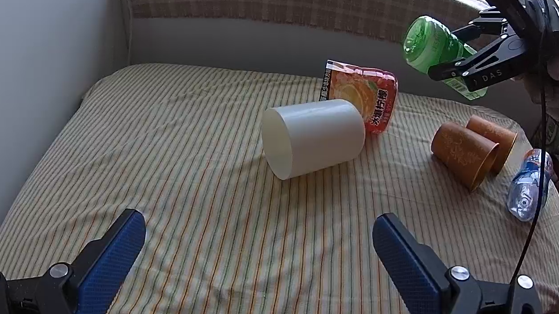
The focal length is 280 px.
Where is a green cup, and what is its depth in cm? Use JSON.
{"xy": [438, 52], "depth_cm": 23.3}
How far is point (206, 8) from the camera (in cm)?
50.6
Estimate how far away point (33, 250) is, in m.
0.188
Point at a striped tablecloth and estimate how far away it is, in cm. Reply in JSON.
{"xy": [210, 255], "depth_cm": 22.0}
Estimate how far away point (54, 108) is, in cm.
36.8
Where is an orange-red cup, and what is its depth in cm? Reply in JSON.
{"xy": [462, 152], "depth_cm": 27.0}
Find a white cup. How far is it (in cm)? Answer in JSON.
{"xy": [311, 139], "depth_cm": 25.2}
